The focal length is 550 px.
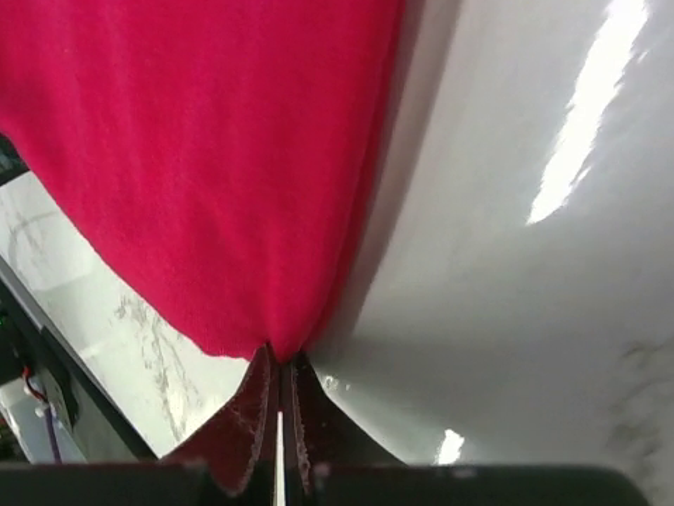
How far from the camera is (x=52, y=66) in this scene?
0.578 ft

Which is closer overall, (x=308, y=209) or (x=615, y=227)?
(x=615, y=227)

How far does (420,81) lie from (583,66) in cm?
2.7

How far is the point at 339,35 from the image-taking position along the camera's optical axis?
97 millimetres

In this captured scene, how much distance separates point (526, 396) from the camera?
4.02 inches

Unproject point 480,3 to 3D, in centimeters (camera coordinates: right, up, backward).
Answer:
(2.1, 3.6, -8.4)

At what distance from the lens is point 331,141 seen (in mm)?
106

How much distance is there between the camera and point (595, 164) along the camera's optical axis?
0.08m

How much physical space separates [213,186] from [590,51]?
8.8 centimetres

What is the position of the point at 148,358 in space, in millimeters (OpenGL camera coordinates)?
(-88, -49, -249)

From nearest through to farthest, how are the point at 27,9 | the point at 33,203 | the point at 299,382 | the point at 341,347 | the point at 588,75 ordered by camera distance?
the point at 588,75 → the point at 299,382 → the point at 341,347 → the point at 27,9 → the point at 33,203

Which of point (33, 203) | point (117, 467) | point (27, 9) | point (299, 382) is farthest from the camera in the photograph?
point (33, 203)

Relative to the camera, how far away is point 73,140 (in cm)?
18.4

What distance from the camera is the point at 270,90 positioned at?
111 mm

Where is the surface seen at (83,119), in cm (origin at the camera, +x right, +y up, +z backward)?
(-8.2, 4.3, -17.4)

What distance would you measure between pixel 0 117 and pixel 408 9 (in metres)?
0.18

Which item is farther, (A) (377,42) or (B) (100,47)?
(B) (100,47)

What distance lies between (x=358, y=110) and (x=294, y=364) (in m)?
0.06

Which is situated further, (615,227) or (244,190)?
(244,190)

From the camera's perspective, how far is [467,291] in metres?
0.10

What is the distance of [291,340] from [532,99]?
0.08 m

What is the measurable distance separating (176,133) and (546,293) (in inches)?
3.77

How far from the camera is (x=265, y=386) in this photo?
110 millimetres
